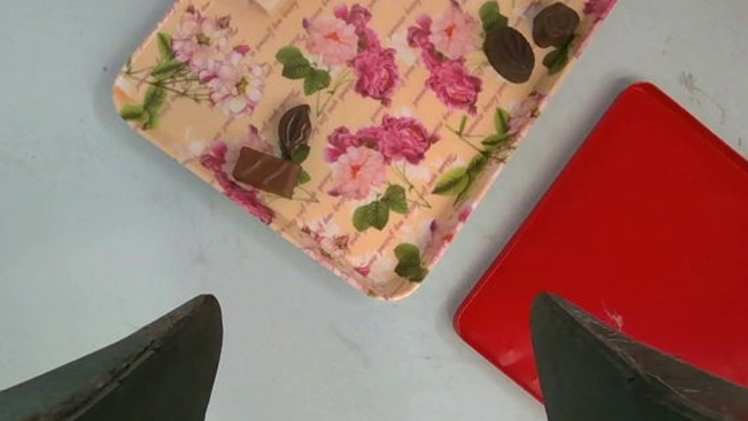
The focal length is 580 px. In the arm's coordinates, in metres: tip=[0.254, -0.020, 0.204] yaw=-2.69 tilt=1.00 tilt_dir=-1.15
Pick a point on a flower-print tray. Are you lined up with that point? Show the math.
Flower-print tray: at (365, 48)
Spot straight below the gripper: (361, 303)
Error right in the image ≈ 0.003 m
Error up in the image ≈ 0.157 m
Image right, in the arm's axes = (cos(yaw), sin(yaw)) = (cos(-2.69), sin(-2.69)) = (-0.900, -0.436)
Image up, in the arm's axes = (-sin(yaw), cos(yaw)) = (0.436, -0.900)
Move = error right × image right + error up × image up = 0.003 × (-0.900, -0.436) + 0.157 × (0.436, -0.900) = (0.066, -0.143) m
Goal = tip + move = (0.254, -0.020) + (0.066, -0.143) = (0.320, -0.163) m
Distance to move = √(0.066² + (-0.143)²) = 0.157 m
Lined up (within 0.02 m)? 0.157 ≥ 0.02, so no
